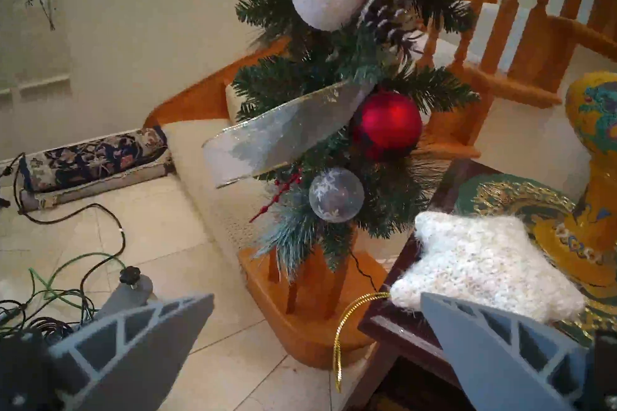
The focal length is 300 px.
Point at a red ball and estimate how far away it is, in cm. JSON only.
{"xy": [386, 126], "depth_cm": 32.0}
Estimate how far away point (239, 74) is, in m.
0.36
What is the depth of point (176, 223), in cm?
122.1
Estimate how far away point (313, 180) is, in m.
0.43
